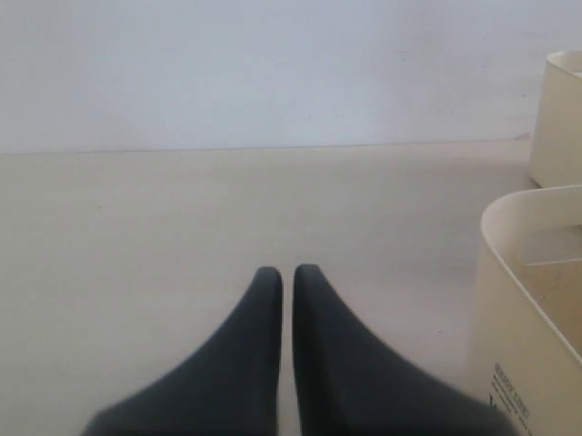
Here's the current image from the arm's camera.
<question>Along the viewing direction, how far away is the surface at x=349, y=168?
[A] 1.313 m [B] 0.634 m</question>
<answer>[B]</answer>
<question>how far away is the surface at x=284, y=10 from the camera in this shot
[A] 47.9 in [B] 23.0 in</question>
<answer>[B]</answer>
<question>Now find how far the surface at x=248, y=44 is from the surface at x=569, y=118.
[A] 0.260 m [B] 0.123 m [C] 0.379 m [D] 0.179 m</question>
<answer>[C]</answer>
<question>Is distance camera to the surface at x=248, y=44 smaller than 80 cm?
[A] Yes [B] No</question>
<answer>[A]</answer>
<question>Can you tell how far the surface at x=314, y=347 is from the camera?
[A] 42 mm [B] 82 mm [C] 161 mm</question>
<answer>[B]</answer>
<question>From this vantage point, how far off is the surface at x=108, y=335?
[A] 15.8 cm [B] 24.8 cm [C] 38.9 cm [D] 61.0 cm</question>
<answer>[C]</answer>
